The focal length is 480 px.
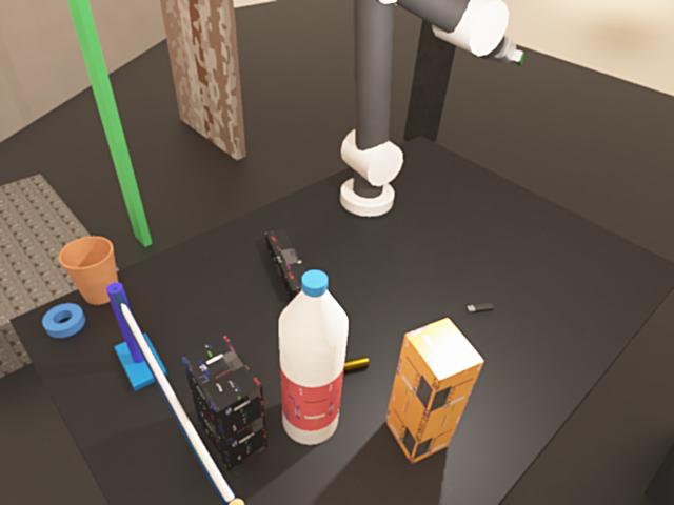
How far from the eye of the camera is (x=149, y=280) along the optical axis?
981 millimetres

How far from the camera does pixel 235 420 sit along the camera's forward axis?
24.86 inches

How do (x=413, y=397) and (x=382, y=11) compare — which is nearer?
(x=413, y=397)

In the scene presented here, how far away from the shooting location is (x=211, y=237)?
1092 mm

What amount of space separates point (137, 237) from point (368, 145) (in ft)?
5.29

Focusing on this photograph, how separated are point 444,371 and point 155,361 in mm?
370

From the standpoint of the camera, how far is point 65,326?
858 mm

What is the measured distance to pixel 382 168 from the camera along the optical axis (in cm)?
110.8

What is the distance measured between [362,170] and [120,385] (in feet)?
2.16

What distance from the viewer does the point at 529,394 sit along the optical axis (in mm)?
827

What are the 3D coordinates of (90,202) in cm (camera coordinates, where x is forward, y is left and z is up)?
(252.5, 128.9, 26.1)

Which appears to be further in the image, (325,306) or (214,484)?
(325,306)

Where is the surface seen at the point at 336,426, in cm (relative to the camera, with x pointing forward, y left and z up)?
(76.2, 0.1, -27.5)

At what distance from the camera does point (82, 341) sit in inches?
33.84

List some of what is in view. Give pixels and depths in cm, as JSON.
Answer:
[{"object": "cup", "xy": [94, 275], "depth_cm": 86.7}, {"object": "box", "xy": [228, 401], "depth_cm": 60.5}, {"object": "bottle", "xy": [312, 361], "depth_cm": 60.0}]

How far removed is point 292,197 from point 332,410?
0.65 m

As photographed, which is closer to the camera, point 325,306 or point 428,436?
point 325,306

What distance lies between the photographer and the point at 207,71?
2715mm
